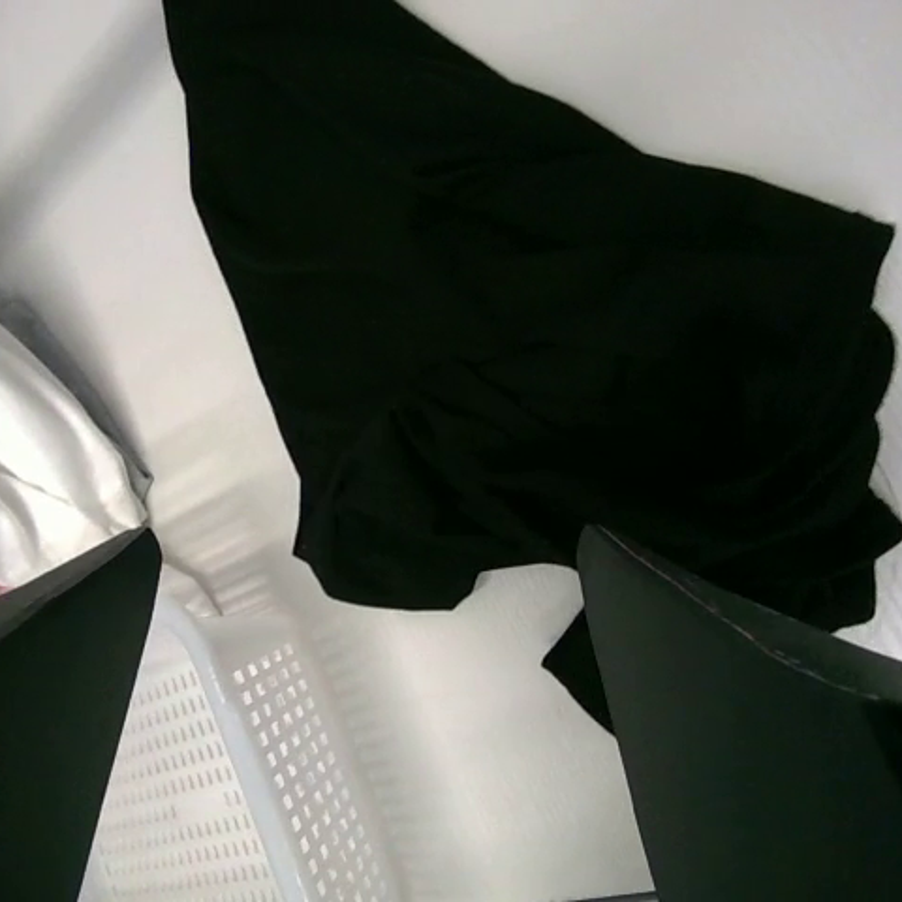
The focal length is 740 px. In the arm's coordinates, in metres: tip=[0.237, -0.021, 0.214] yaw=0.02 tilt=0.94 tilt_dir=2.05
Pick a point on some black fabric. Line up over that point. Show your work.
Black fabric: pixel (527, 329)
Where the gripper would land: (600, 475)
Error right in the image ~ -0.033 m
Error up in the image ~ 0.062 m
Image right, in the arm's axes = (cos(yaw), sin(yaw)) = (cos(0.02), sin(0.02)) = (1.000, 0.020)
Image up, in the arm's axes = (-sin(yaw), cos(yaw)) = (-0.020, 1.000)
Move = error right * image right + error up * image up = -0.033 * (1.000, 0.020) + 0.062 * (-0.020, 1.000) = (-0.034, 0.061) m
New position = tip + move = (0.237, -0.021) + (-0.034, 0.061) = (0.203, 0.040) m
Distance to move = sqrt((-0.034)**2 + 0.061**2) = 0.070 m
Lined up before the move (within 0.02 m)? 0.070 >= 0.02, so no
